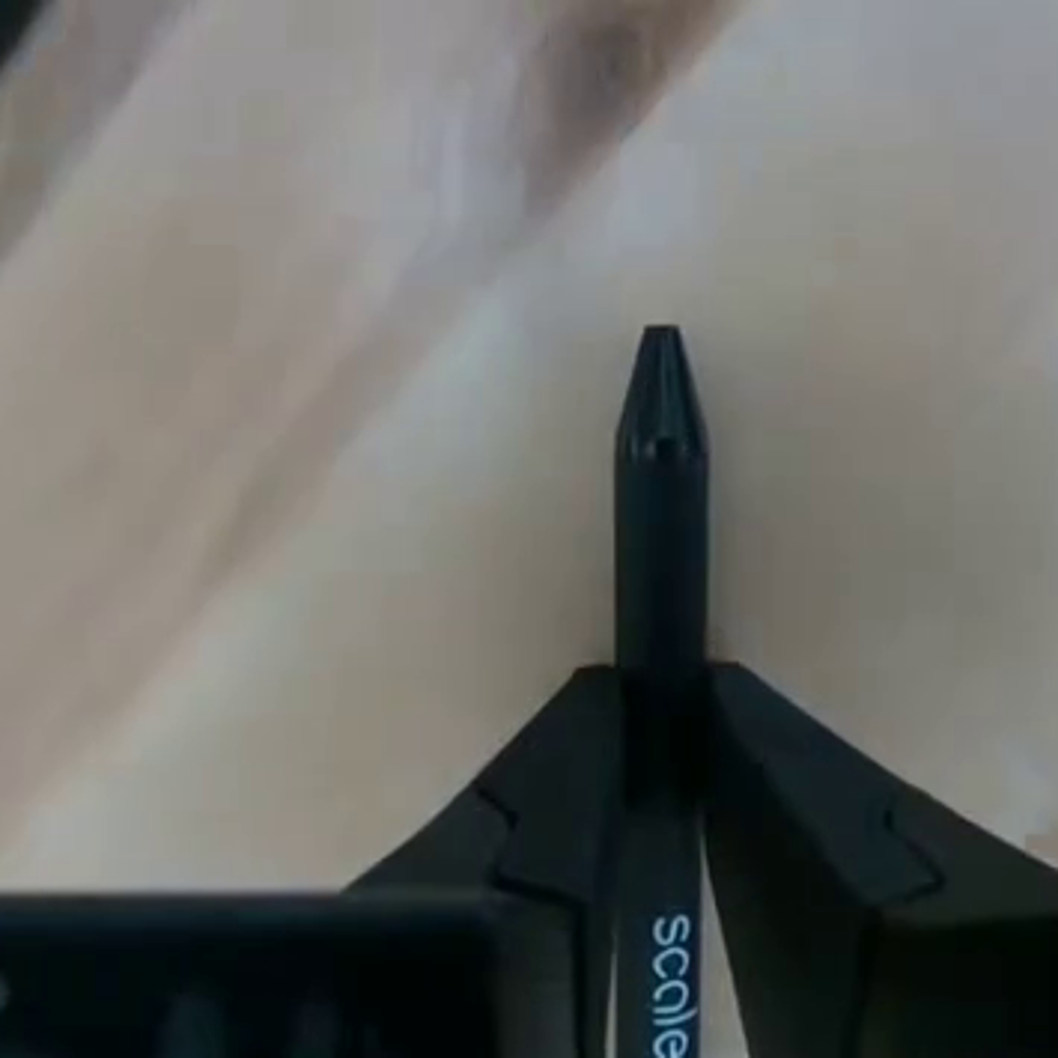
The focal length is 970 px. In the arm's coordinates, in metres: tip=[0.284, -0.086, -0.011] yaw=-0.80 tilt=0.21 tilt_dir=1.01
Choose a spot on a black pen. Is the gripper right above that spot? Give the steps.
Black pen: at (660, 448)
Spot straight below the gripper: (668, 712)
Error right in the image ≈ -0.002 m
Error up in the image ≈ 0.031 m
Image right, in the arm's axes = (cos(yaw), sin(yaw)) = (cos(-0.80), sin(-0.80)) = (0.697, -0.717)
Image up, in the arm's axes = (-sin(yaw), cos(yaw)) = (0.717, 0.697)
Move = error right · image right + error up · image up = -0.002 · (0.697, -0.717) + 0.031 · (0.717, 0.697) = (0.021, 0.023) m
Target = tip + move = (0.284, -0.086) + (0.021, 0.023) = (0.305, -0.063) m
Distance to move = √(0.021² + 0.023²) = 0.031 m
Lined up (within 0.02 m)? 0.031 ≥ 0.02, so no
